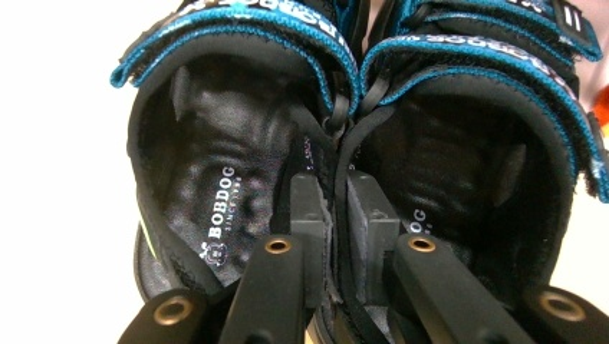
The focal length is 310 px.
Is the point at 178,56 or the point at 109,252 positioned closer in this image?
the point at 178,56

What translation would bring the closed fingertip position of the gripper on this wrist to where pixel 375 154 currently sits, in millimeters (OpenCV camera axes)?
(21, -14, 18)

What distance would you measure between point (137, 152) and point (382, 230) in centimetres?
7.6

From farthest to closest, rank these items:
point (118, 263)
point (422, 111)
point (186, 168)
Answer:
point (118, 263)
point (422, 111)
point (186, 168)

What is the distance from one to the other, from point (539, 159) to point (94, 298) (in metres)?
0.24

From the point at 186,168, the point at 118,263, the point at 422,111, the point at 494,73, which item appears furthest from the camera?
the point at 118,263

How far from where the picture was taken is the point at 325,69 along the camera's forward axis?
0.09 meters

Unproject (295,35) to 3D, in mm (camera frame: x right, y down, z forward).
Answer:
(-2, -37, 83)

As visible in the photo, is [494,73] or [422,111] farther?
[422,111]

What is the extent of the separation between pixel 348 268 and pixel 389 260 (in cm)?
1.7

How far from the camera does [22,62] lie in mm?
211

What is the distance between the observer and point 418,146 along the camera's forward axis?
13.1 centimetres

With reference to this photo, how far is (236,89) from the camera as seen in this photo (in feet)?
0.37

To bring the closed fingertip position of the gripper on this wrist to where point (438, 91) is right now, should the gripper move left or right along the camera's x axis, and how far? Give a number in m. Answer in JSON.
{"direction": "right", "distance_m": 0.029}

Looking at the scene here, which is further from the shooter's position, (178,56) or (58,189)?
(58,189)

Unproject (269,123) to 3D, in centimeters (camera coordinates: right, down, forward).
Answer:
(-1.3, -1.8, 11.7)

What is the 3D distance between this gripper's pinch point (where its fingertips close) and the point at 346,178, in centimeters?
2.3

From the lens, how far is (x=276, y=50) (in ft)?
0.28

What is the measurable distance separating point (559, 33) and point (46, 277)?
276 millimetres

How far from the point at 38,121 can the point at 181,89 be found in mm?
168

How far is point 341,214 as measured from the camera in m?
0.09

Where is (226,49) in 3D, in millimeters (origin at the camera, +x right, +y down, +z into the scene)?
(-22, -34, 86)

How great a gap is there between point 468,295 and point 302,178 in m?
0.05

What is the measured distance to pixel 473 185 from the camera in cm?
12.4

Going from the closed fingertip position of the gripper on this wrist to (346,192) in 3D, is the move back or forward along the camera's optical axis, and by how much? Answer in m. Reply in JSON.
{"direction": "back", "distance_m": 0.024}

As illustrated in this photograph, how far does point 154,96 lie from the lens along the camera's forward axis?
0.309 feet

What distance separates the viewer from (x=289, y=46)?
8.5cm
